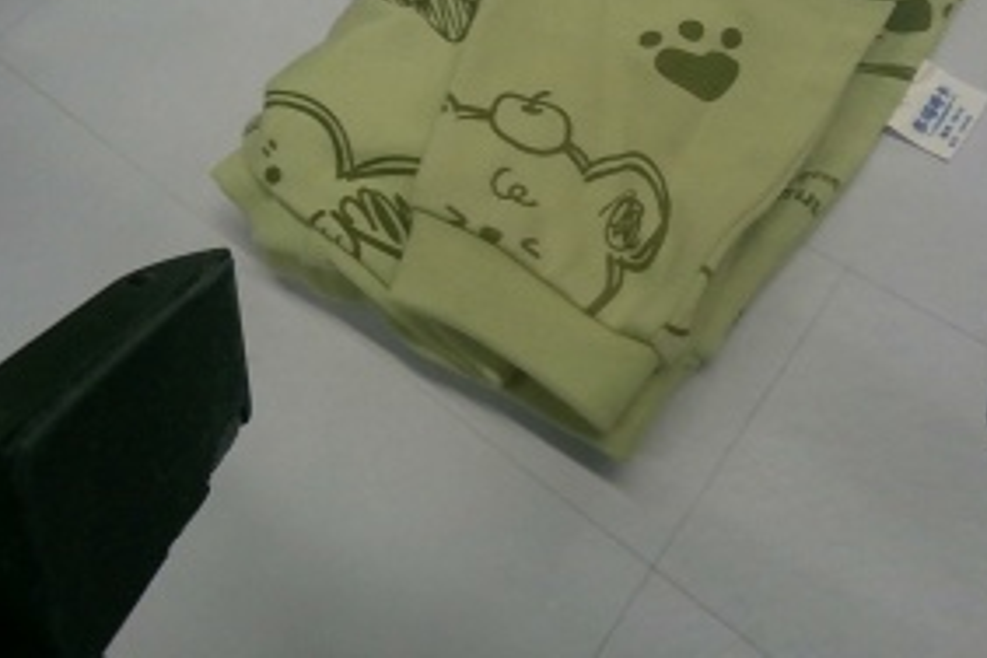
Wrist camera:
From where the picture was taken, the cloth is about 8 inches away.
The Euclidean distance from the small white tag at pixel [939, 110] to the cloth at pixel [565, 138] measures 4 inches.
